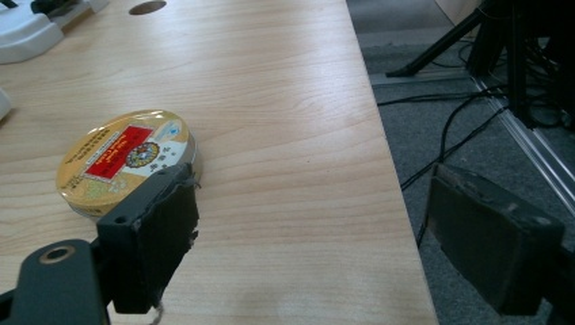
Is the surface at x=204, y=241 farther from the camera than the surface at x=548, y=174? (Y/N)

N.

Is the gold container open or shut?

The gold container is shut.

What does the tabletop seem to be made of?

wood or wood laminate

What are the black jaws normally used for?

gripping objects

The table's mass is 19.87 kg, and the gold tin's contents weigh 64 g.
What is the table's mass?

The table's mass is 19.87 kg.

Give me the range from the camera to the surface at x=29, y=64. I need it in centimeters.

30 centimetres.

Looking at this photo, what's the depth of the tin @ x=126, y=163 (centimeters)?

15 centimetres.

